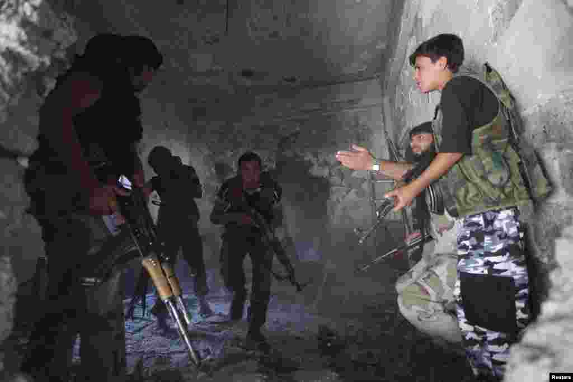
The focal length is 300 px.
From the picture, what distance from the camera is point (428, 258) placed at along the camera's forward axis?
2.05 metres

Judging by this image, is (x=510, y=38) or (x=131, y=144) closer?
(x=510, y=38)

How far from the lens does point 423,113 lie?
2.67 metres

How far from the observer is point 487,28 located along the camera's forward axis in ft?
4.55

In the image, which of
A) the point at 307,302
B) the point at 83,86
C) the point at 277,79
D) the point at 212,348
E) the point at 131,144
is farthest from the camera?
the point at 277,79

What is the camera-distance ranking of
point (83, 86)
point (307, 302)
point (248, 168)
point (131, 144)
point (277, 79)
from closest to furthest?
point (83, 86) → point (131, 144) → point (248, 168) → point (307, 302) → point (277, 79)

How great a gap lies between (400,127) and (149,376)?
3.74 metres

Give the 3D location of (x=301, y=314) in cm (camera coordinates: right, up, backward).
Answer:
(17, -138, -335)

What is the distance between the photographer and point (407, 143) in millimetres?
3719

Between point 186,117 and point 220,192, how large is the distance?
131 inches

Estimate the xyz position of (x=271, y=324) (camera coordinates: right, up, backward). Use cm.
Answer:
(-15, -133, -298)

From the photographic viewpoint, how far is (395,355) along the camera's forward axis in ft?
6.96

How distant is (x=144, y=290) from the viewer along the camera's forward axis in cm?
300

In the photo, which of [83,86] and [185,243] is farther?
[185,243]

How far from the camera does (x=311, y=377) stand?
1.78 meters

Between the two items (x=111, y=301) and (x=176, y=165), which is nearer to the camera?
(x=111, y=301)

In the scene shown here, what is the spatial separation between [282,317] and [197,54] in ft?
12.0

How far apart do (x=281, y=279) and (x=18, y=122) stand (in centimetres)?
246

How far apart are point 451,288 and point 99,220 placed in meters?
1.94

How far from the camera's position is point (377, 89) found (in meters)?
5.27

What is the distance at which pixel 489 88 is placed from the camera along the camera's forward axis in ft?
3.73

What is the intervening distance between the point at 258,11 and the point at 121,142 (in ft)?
7.94

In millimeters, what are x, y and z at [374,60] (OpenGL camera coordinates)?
(1354, 2003, -4605)
